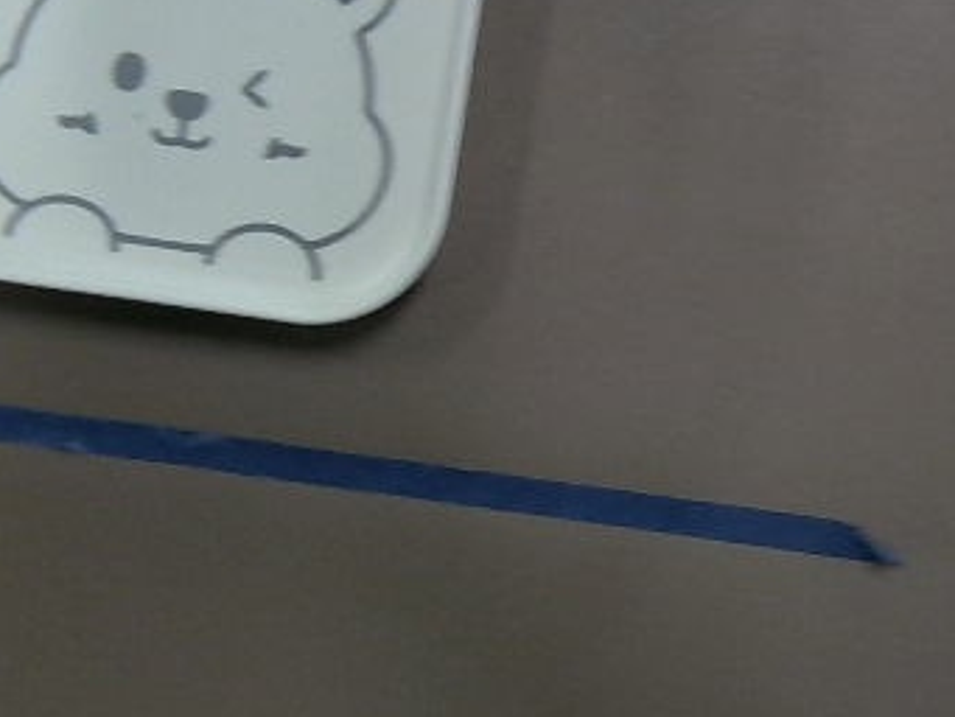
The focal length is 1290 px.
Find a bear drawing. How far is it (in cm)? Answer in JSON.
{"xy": [183, 88], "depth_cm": 34.9}
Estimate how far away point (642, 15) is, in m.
0.35
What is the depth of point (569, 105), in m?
0.35
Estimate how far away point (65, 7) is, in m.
0.35
